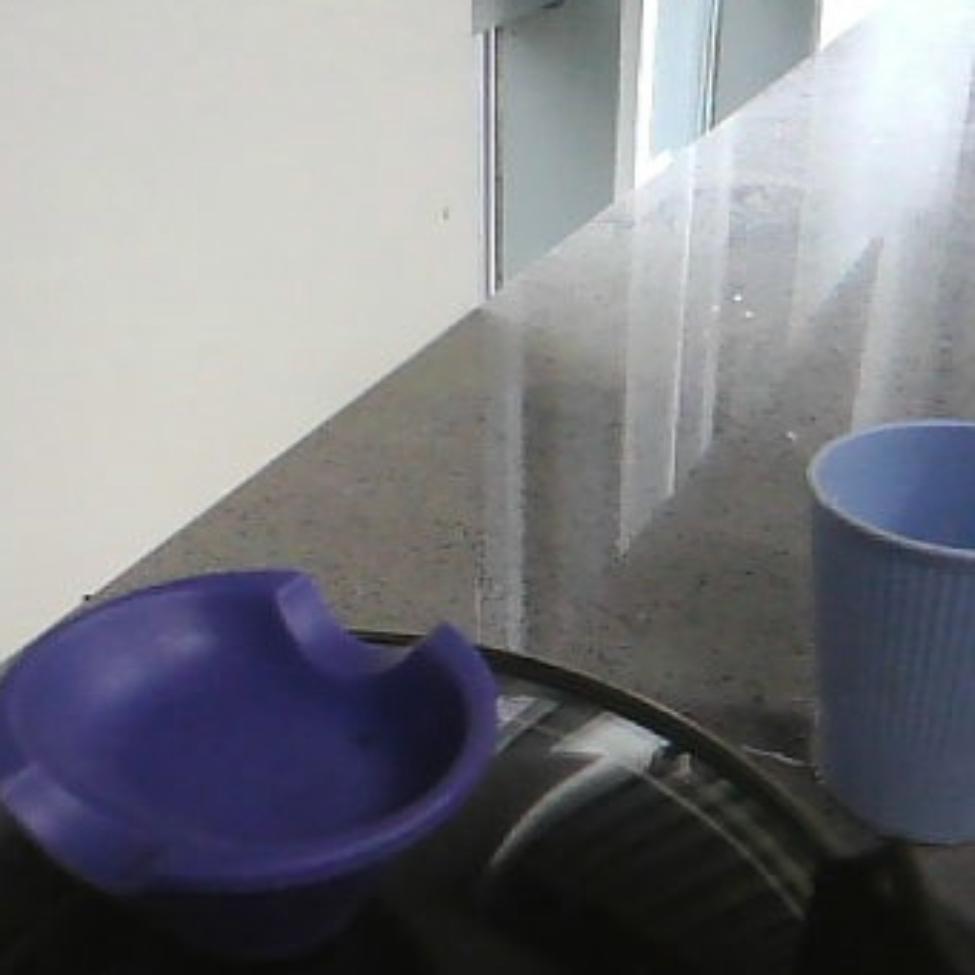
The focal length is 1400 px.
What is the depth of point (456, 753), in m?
0.16
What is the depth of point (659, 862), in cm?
22.1
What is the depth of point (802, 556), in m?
0.57
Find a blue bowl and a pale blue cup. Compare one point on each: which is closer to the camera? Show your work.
Blue bowl: pixel (224, 759), depth ~ 18.0 cm
Pale blue cup: pixel (973, 578), depth ~ 36.6 cm
Comparison: 18.0 < 36.6
Closer: blue bowl
